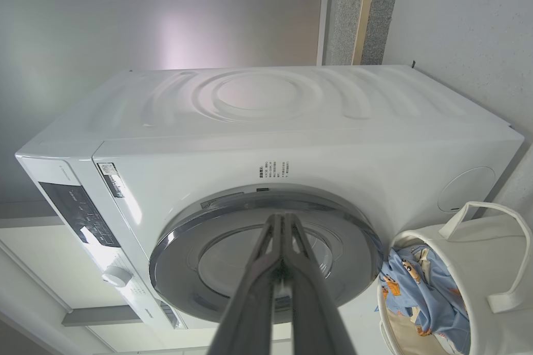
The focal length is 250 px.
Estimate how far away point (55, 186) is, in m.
0.412
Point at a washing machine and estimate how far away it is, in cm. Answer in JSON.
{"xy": [190, 152], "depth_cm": 38.2}
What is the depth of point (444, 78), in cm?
64.2
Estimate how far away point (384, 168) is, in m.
0.430
